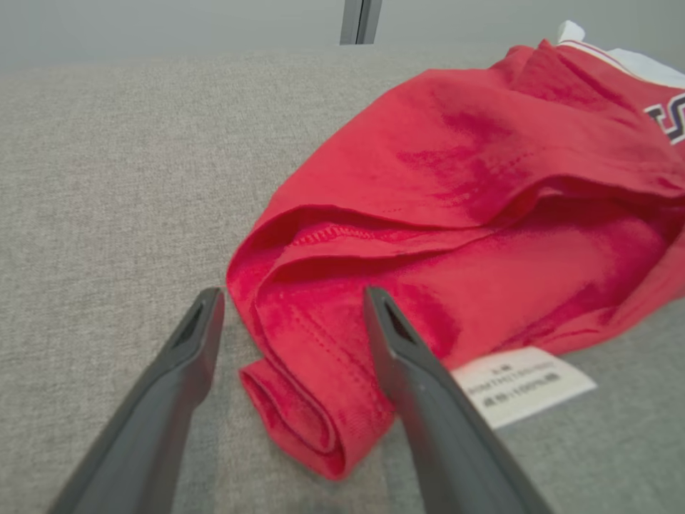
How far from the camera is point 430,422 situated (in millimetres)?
66

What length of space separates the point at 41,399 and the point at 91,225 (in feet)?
0.232

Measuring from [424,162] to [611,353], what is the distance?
103 millimetres

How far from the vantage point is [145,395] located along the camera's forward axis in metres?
0.063

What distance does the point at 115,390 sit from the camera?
3.74 inches

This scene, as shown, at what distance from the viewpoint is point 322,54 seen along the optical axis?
11.46 inches

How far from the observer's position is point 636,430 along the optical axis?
11.6cm

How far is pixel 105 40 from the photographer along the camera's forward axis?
463 millimetres

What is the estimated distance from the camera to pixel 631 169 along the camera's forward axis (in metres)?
0.152

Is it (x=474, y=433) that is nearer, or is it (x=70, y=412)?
(x=474, y=433)

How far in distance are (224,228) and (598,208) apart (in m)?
0.162

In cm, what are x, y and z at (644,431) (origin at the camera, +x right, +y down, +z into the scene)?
(9.8, 5.7, 11.6)

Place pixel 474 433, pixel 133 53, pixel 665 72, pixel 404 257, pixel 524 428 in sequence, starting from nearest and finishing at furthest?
pixel 474 433 → pixel 524 428 → pixel 404 257 → pixel 665 72 → pixel 133 53

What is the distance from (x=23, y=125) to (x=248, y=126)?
0.129 meters

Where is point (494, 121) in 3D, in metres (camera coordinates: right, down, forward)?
(0.064, -0.057, 0.157)

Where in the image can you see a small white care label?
[521,386]

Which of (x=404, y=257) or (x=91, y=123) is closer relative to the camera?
(x=404, y=257)

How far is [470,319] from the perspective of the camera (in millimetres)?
111
